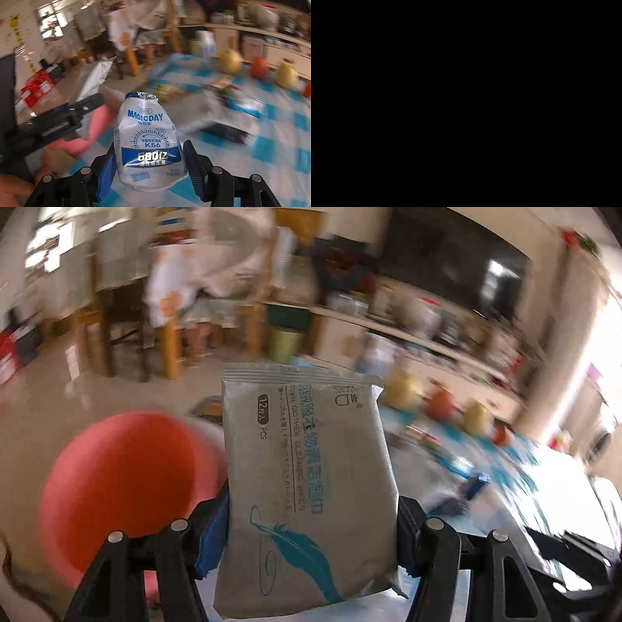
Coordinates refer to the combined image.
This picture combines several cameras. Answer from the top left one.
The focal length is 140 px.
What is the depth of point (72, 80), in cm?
229.3
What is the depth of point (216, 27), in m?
1.099
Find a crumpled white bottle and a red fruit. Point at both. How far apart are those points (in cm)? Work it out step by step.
Crumpled white bottle: pixel (147, 142), depth ~ 10.4 cm
Red fruit: pixel (259, 67), depth ~ 31.9 cm
Gap across the image ~ 35.6 cm
Depth gap = 31.9 - 10.4 = 21.5 cm
Straight-line distance = sqrt(gap across the image**2 + depth gap**2) = sqrt(35.6**2 + 21.5**2) = 41.6 cm
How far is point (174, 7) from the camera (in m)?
1.086
